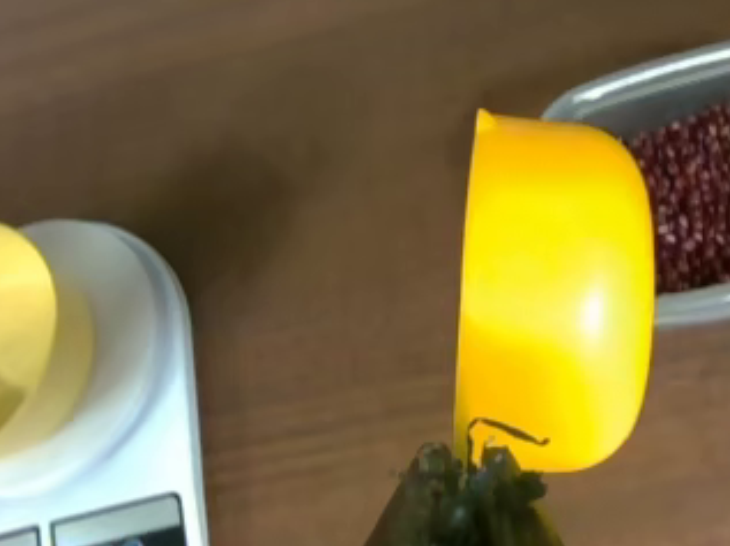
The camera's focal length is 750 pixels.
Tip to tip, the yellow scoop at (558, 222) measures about 5 cm.
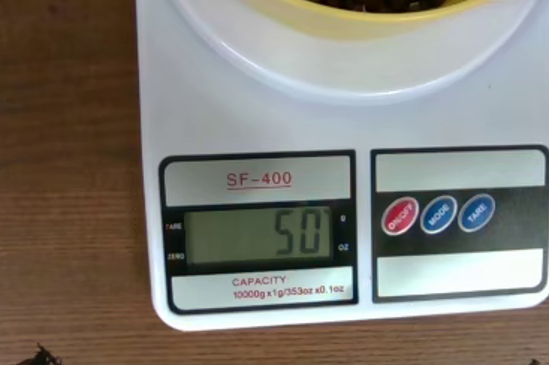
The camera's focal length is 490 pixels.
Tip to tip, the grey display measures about 5 cm.
